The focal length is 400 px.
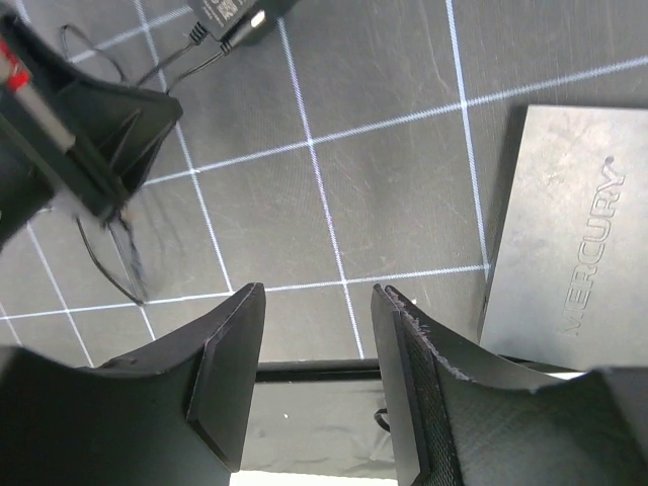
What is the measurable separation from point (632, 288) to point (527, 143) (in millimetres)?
104

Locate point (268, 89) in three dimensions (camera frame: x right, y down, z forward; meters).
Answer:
(-0.040, -0.107, 0.277)

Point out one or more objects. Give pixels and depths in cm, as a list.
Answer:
- switch [567,243]: 22.8 cm
- adapter [238,15]: 22.8 cm

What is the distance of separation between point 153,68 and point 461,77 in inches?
8.79

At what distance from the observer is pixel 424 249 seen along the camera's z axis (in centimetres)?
28.1

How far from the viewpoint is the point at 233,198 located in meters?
0.315

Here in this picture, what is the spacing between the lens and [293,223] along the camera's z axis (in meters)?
0.306

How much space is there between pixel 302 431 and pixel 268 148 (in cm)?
26.1

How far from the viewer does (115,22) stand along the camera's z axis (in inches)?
11.62

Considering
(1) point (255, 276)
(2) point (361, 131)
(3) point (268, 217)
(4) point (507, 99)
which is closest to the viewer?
(4) point (507, 99)

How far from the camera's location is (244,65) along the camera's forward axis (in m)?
0.276

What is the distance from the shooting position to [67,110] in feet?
0.541

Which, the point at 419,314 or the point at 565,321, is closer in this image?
the point at 419,314

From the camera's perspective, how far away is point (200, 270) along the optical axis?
35.0 cm

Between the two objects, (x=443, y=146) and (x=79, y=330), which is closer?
(x=443, y=146)

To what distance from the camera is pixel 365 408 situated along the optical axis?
34.1 centimetres

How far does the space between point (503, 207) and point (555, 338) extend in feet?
0.295

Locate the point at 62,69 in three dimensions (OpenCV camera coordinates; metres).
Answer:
(-0.110, -0.072, 0.164)
